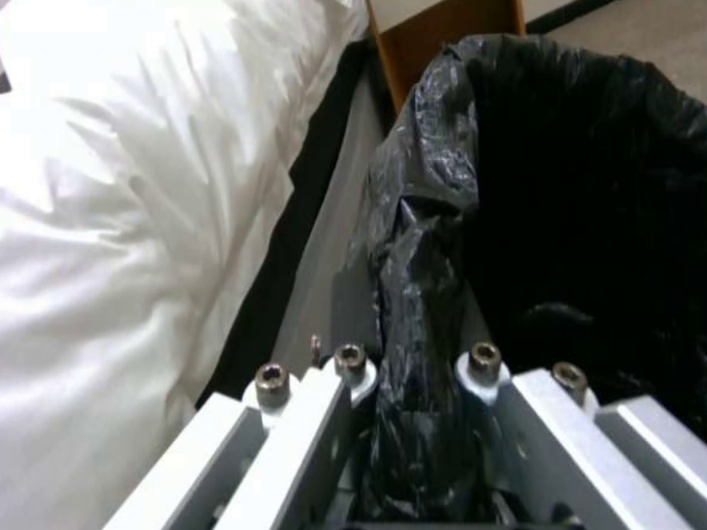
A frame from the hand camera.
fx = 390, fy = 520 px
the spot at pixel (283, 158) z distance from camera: 23 in.
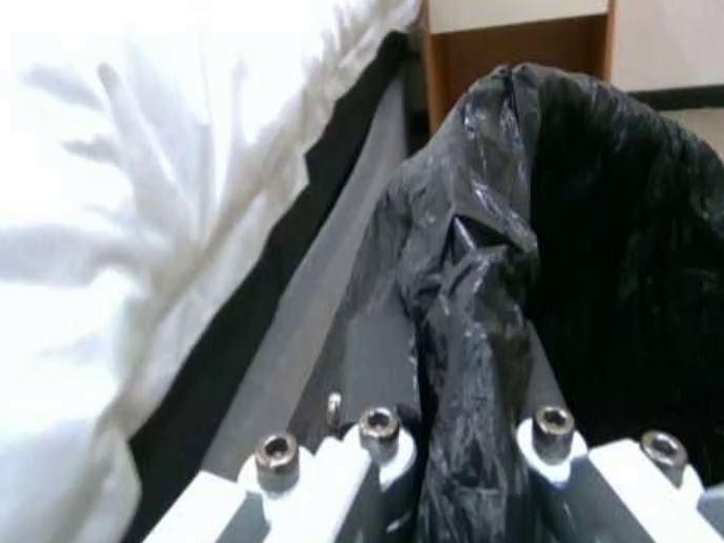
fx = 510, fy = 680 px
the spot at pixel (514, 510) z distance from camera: 3 in.
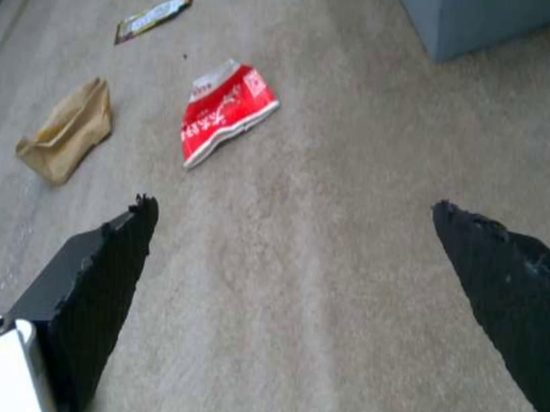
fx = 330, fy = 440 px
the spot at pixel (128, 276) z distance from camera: 4 in.
